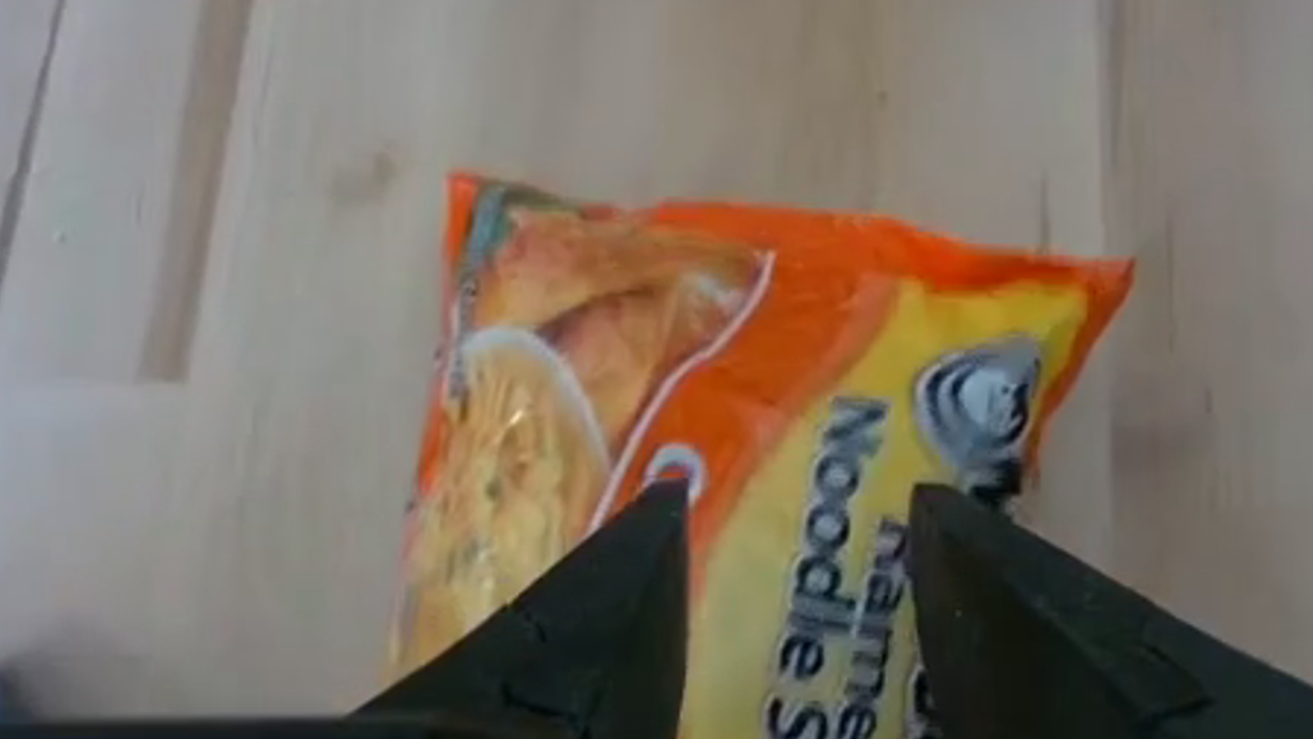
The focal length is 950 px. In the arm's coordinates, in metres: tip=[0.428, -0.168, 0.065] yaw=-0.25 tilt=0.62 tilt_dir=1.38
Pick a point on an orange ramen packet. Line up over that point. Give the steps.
Orange ramen packet: at (751, 456)
Spot straight below the gripper: (795, 539)
Gap right in the image: about -0.006 m
Gap up in the image: about 0.012 m
Image right, in the arm's axes = (cos(yaw), sin(yaw)) = (cos(-0.25), sin(-0.25)) = (0.969, -0.247)
Image up, in the arm's axes = (-sin(yaw), cos(yaw)) = (0.247, 0.969)
Move = gap right * image right + gap up * image up = -0.006 * (0.969, -0.247) + 0.012 * (0.247, 0.969) = (-0.003, 0.013) m
Target = tip + move = (0.428, -0.168) + (-0.003, 0.013) = (0.425, -0.155) m
Distance to move = sqrt((-0.003)^2 + 0.013^2) = 0.013 m
Lined up before the move (within 0.02 m)? 0.013 < 0.02, so yes
